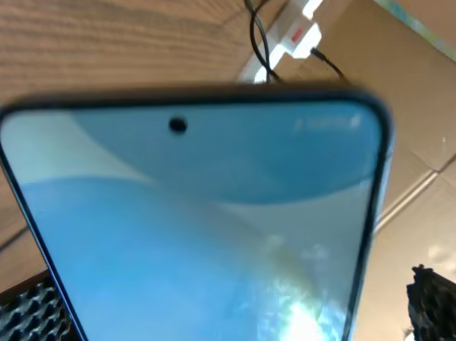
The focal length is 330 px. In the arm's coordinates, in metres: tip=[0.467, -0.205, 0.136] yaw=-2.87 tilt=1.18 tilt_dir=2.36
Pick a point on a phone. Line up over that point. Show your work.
Phone: at (200, 191)
Spot straight below the gripper: (228, 287)
Gap right in the picture ≈ 0.015 m (as if seen from straight overhead; perspective puts the point's pixel left of the landing spot)
Gap up in the picture ≈ 0.033 m
Picture right, in the arm's axes = (cos(yaw), sin(yaw)) = (cos(-2.87), sin(-2.87)) = (-0.963, -0.268)
Picture up, in the arm's axes = (-sin(yaw), cos(yaw)) = (0.268, -0.963)
Move = gap right * picture right + gap up * picture up = 0.015 * (-0.963, -0.268) + 0.033 * (0.268, -0.963) = (-0.006, -0.036) m
New position = tip + move = (0.467, -0.205) + (-0.006, -0.036) = (0.461, -0.241) m
Length of the move = sqrt((-0.006)^2 + (-0.036)^2) = 0.036 m
Lined up before the move (within 0.02 m)? 0.036 >= 0.02, so no
